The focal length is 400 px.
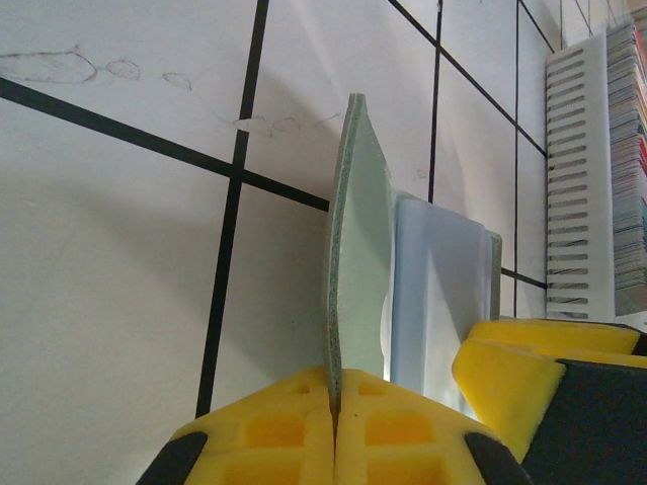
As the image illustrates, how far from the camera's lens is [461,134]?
20.8cm

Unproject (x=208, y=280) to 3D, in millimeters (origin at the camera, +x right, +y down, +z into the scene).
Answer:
(-30, 10, 104)

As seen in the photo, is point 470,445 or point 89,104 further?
point 89,104

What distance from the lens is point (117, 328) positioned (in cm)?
8.8

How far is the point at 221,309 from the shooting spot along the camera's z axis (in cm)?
10.6

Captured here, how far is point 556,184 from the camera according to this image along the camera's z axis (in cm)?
29.0

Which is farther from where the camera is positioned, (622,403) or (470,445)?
(622,403)

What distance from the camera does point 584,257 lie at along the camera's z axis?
0.265 m

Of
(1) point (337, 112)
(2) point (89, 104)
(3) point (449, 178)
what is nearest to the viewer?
(2) point (89, 104)

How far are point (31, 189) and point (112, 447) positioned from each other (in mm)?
57

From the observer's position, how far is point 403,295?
145 mm

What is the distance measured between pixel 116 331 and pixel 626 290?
28.0cm

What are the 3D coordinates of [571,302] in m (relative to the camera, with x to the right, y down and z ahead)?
(0.165, 0.040, 0.265)

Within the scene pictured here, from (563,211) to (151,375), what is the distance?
28.7 cm

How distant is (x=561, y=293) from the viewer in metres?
0.271

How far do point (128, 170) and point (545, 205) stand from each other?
0.951ft

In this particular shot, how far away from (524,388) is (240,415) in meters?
0.090

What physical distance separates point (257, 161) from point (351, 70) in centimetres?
6.0

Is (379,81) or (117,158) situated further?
(379,81)

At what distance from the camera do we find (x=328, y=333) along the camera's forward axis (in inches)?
3.36

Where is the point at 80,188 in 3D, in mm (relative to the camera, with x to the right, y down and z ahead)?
(-52, -11, 85)

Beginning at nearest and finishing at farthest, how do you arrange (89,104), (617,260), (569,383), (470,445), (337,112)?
(470,445) → (89,104) → (569,383) → (337,112) → (617,260)

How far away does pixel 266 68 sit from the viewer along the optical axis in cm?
12.2
